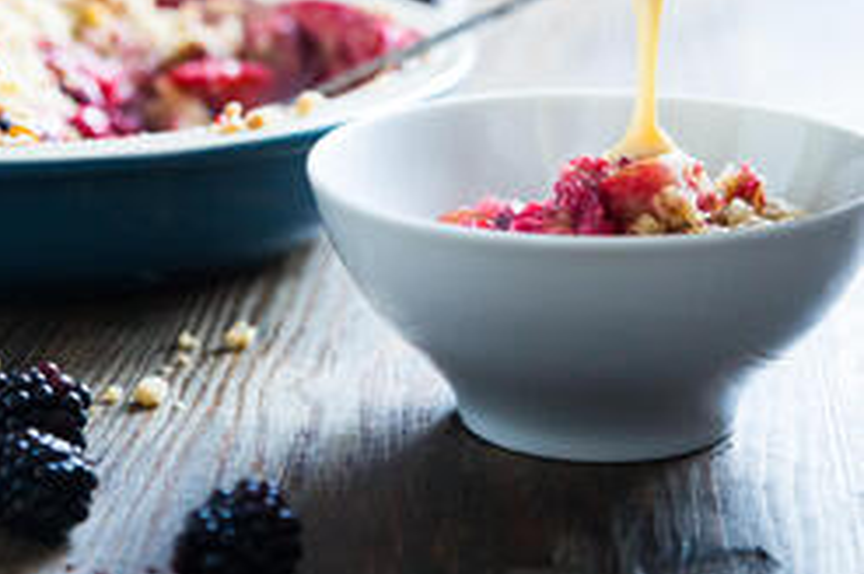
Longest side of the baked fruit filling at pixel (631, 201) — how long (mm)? about 73 mm
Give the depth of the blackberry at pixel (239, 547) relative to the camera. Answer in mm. about 540 mm
